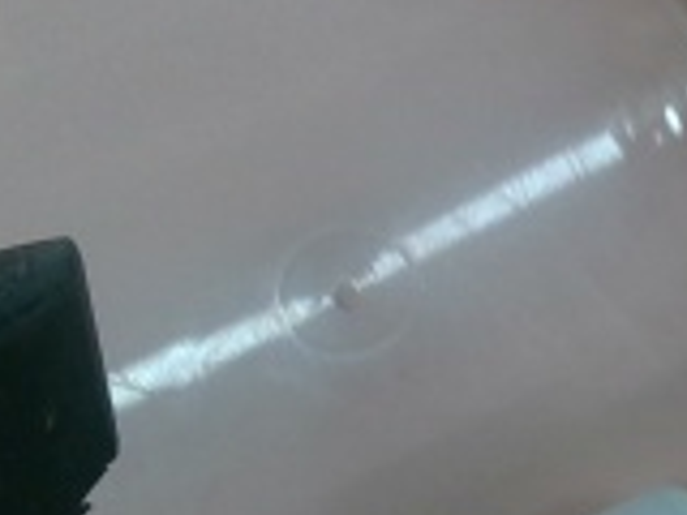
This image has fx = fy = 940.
**nearer the camera? the point at (x=487, y=461) or the point at (x=234, y=199)**
the point at (x=487, y=461)

**Quick sanity check: the point at (x=216, y=225) more than 0.08 meters out from the camera?**
yes

**So is the point at (x=88, y=178) further from the camera than 0.46 meters, would you say?**
no

**What's the distance to the point at (x=264, y=354) from the camera position?**
0.180 meters

**So is the point at (x=358, y=212) further from the camera than 0.31 meters, would you say?**
no

